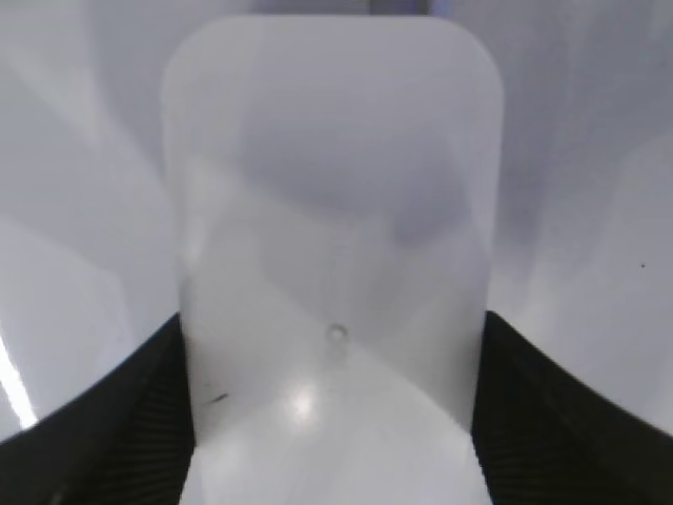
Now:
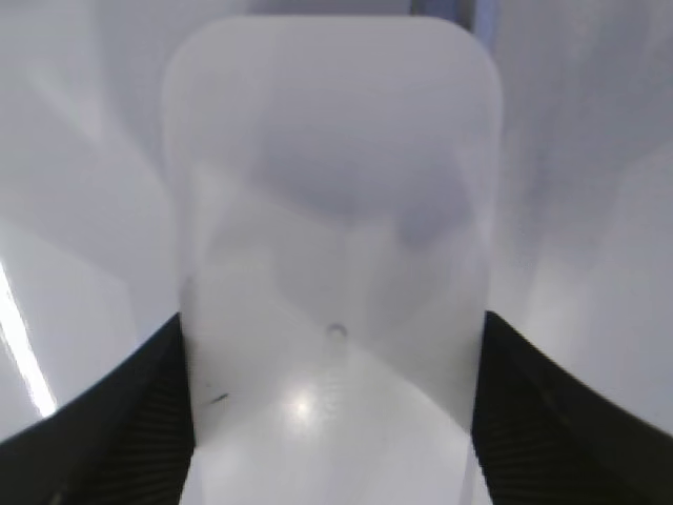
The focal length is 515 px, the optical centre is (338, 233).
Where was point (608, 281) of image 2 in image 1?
[576, 271]
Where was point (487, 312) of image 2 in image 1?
on the gripper
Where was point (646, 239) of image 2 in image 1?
[612, 230]
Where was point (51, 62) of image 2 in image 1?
[17, 48]
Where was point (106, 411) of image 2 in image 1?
on the gripper
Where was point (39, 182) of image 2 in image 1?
[6, 170]
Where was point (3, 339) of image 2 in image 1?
out of view
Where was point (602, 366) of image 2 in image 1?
[571, 355]
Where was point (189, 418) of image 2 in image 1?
on the gripper
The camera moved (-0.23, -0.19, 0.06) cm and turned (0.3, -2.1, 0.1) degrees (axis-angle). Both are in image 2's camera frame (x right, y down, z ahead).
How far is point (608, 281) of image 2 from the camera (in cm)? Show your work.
Same point in image 1: (576, 271)
Lens distortion: small
With the camera's turn undone = (576, 271) rotated by (-0.3, 2.1, -0.1) degrees = (599, 274)
Disparity in x = 599 - 608 = -9 px, too small to triangulate
Depth by eye ≈ 16.6 cm
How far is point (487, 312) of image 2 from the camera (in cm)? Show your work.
Same point in image 1: it moves with the camera, so can't triangulate
Depth by eye ≈ 11.5 cm
